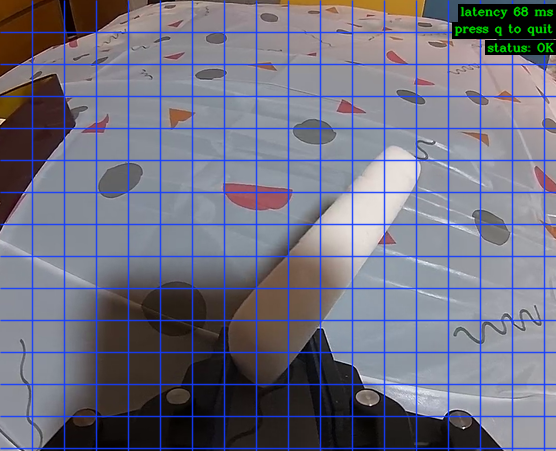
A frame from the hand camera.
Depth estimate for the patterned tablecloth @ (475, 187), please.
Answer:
7.6 inches
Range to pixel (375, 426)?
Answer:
2.5 inches
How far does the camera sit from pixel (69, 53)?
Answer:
16.9 inches
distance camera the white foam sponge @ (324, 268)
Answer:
3.2 inches
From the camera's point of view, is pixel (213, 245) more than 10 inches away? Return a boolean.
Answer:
false
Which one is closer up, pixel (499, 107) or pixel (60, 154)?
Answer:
pixel (60, 154)
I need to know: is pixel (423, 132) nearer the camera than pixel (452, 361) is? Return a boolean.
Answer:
false
